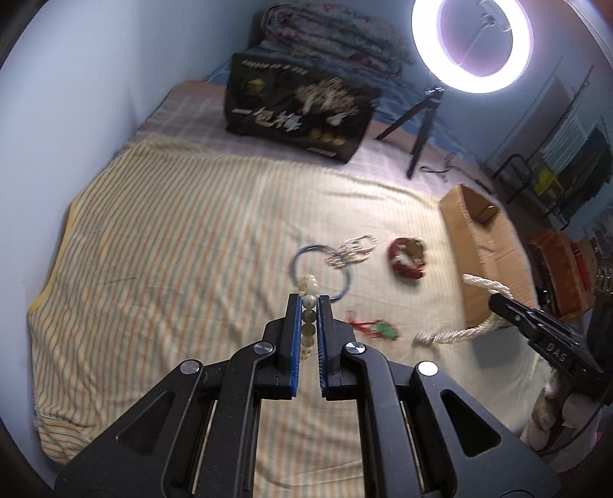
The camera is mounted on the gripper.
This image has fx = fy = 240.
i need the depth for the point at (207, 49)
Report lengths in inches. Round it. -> 18 inches.
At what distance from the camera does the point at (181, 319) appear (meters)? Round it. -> 0.20 meters.
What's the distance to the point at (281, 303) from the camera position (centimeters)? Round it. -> 24 centimeters.
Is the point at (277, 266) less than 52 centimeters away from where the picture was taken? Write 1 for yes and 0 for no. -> 1
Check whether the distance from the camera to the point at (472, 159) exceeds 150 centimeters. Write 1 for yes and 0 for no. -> 0
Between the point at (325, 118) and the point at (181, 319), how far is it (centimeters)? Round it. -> 34 centimeters.
